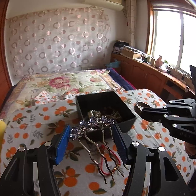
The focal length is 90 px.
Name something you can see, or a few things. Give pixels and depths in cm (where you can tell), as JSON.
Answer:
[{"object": "jewelled hair comb", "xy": [92, 125], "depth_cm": 12.0}, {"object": "bangle", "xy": [139, 104]}, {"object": "black box", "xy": [104, 105], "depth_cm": 30.1}, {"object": "orange-print bedspread", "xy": [31, 127], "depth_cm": 21.1}]

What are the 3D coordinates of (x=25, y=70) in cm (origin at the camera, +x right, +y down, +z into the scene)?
(-158.0, -63.6, 150.5)

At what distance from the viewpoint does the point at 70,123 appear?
24.9cm

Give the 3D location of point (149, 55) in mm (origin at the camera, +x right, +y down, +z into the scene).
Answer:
(1054, -855, 1529)

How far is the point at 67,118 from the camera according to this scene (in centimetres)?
26.5

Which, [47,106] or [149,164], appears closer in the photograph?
[149,164]

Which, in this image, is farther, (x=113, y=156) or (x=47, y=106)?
(x=47, y=106)

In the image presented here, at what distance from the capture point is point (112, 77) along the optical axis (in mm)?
1303

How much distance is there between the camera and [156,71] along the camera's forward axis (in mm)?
1179

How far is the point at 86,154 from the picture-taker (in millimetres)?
181

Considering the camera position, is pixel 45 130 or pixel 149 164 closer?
pixel 149 164

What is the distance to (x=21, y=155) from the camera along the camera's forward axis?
0.046 m

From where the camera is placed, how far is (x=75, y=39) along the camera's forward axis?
1.644 metres

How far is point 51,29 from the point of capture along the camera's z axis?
4.291 ft

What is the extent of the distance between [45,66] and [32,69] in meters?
0.327

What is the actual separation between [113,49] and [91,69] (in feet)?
2.501

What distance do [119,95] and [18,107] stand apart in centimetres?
74.9

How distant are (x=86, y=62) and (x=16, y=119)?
204.1 cm
